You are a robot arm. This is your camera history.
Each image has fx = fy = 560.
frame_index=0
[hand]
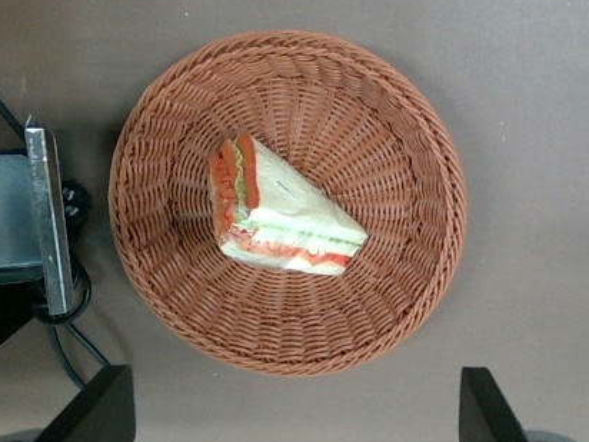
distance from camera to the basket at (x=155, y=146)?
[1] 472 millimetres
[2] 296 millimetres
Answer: 1
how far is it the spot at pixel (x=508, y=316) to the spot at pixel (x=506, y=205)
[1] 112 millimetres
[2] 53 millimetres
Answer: 1
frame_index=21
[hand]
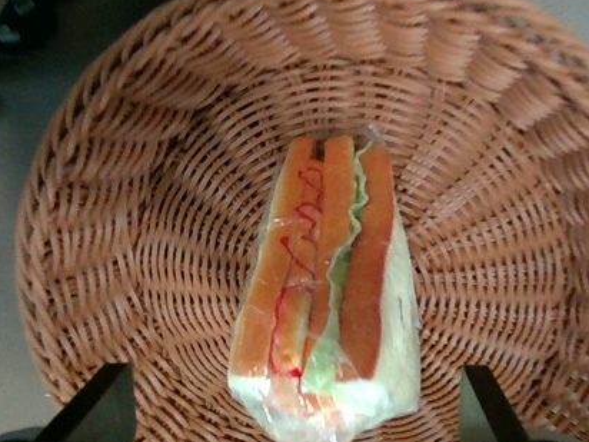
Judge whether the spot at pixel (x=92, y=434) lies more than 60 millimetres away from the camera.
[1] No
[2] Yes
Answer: 2
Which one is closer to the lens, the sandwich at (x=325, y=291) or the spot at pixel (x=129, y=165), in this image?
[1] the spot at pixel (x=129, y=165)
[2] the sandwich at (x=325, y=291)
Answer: 2
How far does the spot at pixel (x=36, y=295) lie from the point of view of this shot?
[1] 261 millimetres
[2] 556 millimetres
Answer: 1
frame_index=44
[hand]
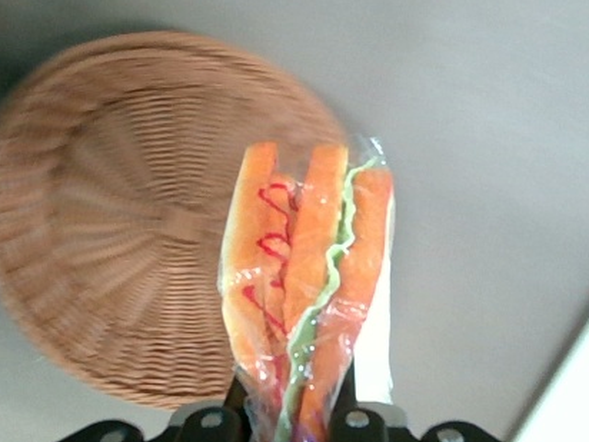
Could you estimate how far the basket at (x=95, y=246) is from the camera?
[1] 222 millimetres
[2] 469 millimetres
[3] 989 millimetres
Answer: 2
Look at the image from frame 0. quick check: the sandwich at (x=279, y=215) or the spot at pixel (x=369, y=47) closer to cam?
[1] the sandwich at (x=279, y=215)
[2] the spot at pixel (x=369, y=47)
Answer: 1
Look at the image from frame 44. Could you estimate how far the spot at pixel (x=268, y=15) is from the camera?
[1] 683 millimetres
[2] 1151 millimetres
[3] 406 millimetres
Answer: 3
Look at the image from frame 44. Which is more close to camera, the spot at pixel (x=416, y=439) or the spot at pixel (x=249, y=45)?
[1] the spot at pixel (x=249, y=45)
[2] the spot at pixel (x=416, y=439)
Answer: 2
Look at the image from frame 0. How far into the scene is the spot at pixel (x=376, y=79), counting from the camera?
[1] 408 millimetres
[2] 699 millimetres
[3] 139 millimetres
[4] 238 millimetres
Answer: 1
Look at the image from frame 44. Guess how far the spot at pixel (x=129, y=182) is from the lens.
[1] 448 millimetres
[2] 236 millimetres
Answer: 1
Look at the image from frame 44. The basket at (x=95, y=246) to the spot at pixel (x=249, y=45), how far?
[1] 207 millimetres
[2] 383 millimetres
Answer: 1
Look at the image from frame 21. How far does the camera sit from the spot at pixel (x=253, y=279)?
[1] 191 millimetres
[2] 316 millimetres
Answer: 1
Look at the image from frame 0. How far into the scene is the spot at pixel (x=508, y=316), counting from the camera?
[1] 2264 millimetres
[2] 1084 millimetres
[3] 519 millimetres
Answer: 3
